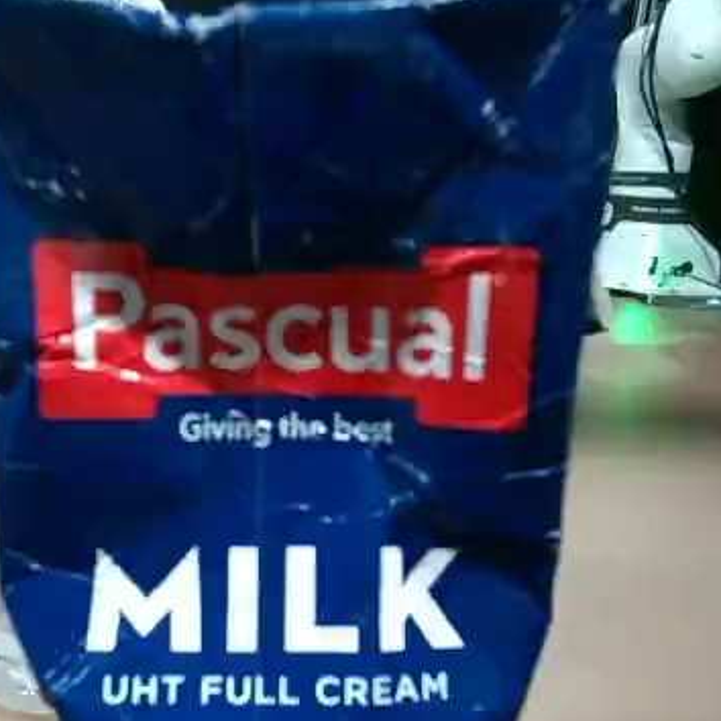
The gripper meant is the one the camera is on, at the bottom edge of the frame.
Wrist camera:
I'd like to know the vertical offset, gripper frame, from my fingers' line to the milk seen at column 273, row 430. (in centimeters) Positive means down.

-6.3

